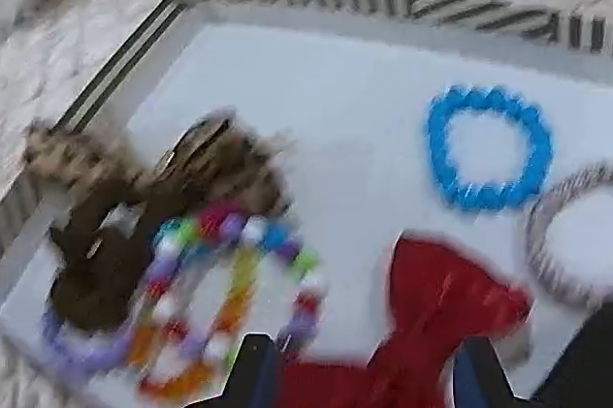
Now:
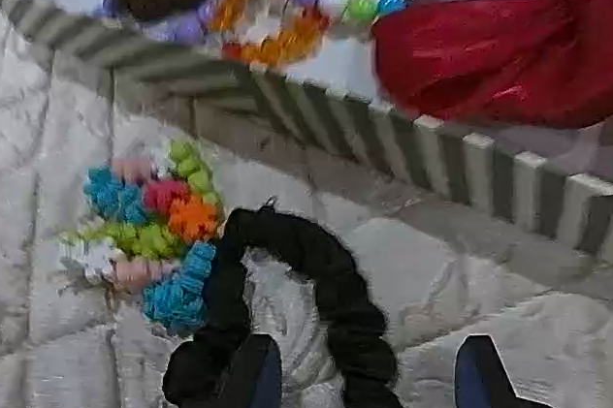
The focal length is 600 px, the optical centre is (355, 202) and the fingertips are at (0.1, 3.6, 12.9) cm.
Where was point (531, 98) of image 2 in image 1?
out of view
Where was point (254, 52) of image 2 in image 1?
[162, 389]
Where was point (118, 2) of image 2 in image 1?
[57, 315]
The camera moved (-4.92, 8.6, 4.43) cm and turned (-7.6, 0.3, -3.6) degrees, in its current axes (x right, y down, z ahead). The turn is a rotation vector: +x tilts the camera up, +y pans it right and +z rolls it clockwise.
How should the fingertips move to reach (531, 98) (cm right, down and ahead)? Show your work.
In image 1: out of view, so can't triangulate
Depth ≈ 13.5 cm
Right of the camera ≈ 4.1 cm
Down from the camera ≈ -2.4 cm
From the fingertips = (right, down, depth) − fingertips = (4.1, -2.4, 13.5) − (0.1, 3.6, 12.9) = (4.0, -6.0, 0.6) cm
Between the fingers? no
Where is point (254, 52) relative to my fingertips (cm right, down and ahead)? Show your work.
In image 1: (162, 389)
Lens distortion: too large to triangulate
Depth ≈ 18.0 cm
Right of the camera = (x − centre x) × depth / focal length = (254 − 355) × 18.0 / 600 = -3.0 cm
Down from the camera = (y − centre y) × depth / focal length = (52 − 202) × 18.0 / 600 = -4.5 cm
From the fingertips = (right, down, depth) − fingertips = (-3.0, -4.5, 18.0) − (0.1, 3.6, 12.9) = (-3.1, -8.1, 5.1) cm
Between the fingers? no
